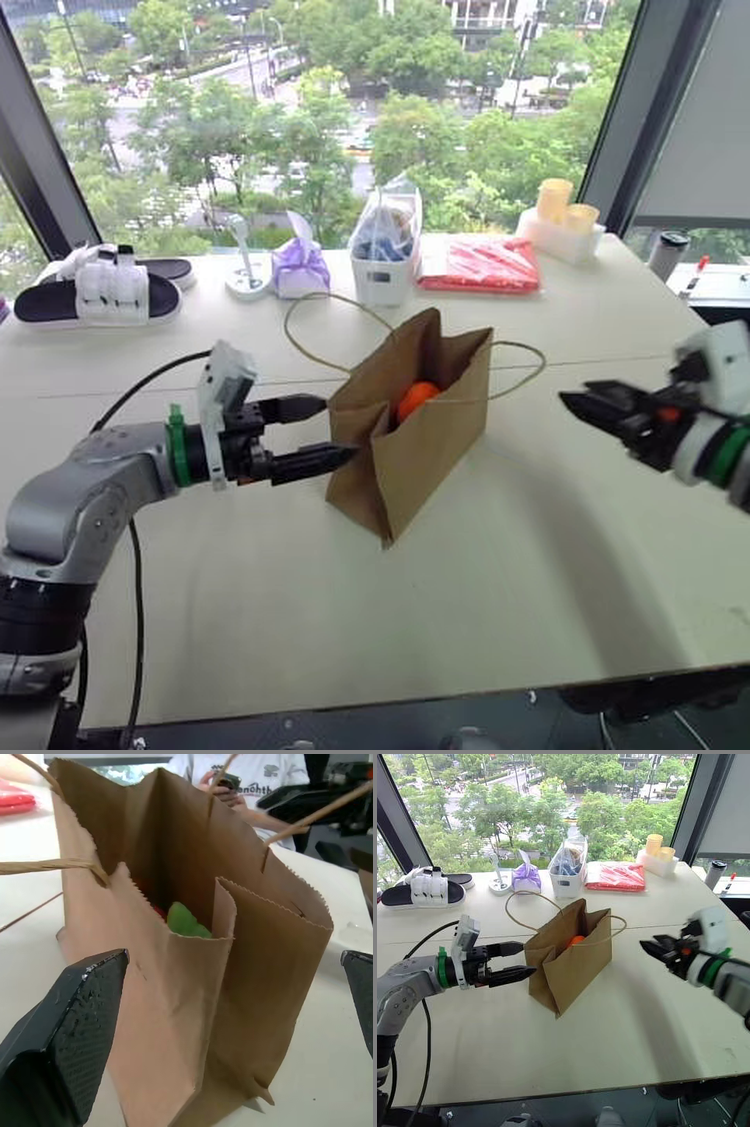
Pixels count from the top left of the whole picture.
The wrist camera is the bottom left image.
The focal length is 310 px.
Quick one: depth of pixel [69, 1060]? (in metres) 0.063 metres
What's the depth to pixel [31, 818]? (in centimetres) 50.6 centimetres
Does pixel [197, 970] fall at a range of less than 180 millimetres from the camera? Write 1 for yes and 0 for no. 1
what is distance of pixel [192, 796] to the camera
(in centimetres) 21.7 centimetres
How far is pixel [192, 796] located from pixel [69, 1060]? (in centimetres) 20.1 centimetres
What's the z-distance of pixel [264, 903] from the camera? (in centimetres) 11.2 centimetres
